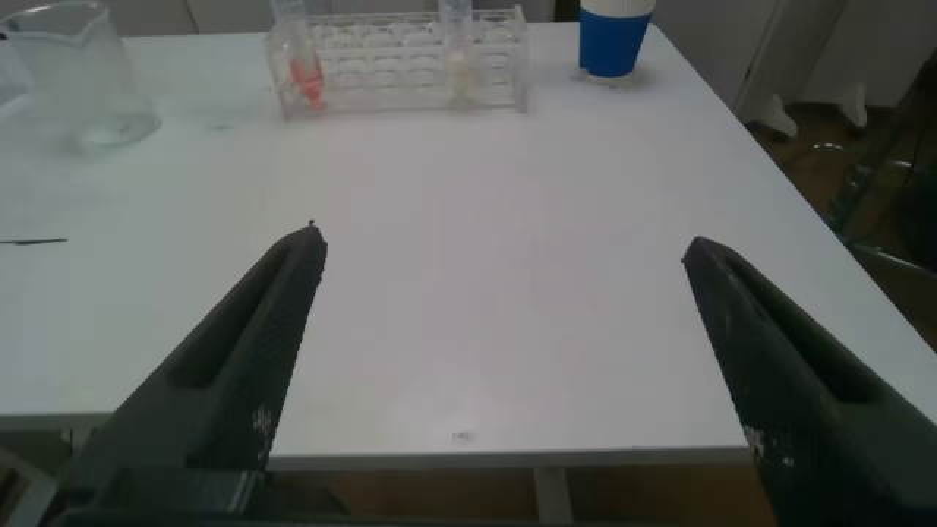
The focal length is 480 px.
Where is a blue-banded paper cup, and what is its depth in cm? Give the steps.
Location: (600, 44)
Endpoints: (580, 40), (641, 40)
Size in the image = 641 - 580 = 61 px
Real size ~ 6.0 cm
Distance from the camera = focal length * real size / size in the image = 480 * 6.0 / 61 = 47.2 cm
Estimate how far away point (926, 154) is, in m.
1.455
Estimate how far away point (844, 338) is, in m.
0.277
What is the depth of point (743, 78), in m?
1.498
